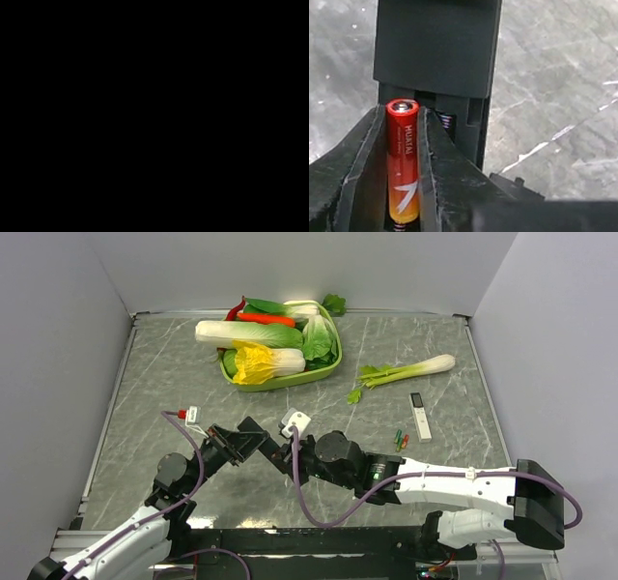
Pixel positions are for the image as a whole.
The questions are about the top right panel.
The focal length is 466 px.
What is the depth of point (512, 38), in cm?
34.7
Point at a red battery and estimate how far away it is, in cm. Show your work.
Location: (400, 189)
Opposite edges: (402, 98), (402, 225)
Size in pixels = 225 - 98 = 127 px
Physical size ≈ 4.2 cm
Distance from the camera = focal length × physical size / size in pixels = 466 × 4.2 / 127 = 15.4 cm
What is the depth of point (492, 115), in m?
0.328
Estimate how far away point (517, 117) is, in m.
0.326
